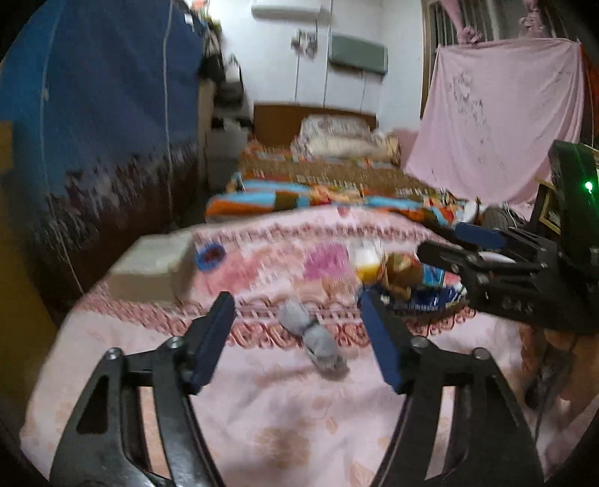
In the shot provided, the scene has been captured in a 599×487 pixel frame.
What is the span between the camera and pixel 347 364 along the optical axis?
0.159 meters

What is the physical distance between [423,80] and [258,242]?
2193 millimetres

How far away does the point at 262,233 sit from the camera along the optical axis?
348 mm

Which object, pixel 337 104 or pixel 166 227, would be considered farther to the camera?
pixel 337 104

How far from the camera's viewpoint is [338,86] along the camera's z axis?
2238mm

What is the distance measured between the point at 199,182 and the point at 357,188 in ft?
4.343

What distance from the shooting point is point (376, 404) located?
0.411ft

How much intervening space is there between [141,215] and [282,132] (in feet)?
6.286

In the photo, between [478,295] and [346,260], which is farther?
[346,260]

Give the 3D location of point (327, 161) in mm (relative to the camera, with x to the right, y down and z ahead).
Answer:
(272, -650, 1847)

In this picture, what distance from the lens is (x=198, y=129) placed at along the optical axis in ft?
5.635

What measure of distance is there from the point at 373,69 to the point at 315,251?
282.6 centimetres

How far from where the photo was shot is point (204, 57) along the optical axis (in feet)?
4.386

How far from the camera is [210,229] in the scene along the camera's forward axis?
0.389 m

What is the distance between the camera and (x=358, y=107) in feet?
7.755

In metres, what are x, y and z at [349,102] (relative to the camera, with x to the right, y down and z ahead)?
(0.646, -1.619, 2.334)

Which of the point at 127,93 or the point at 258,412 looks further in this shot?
the point at 127,93
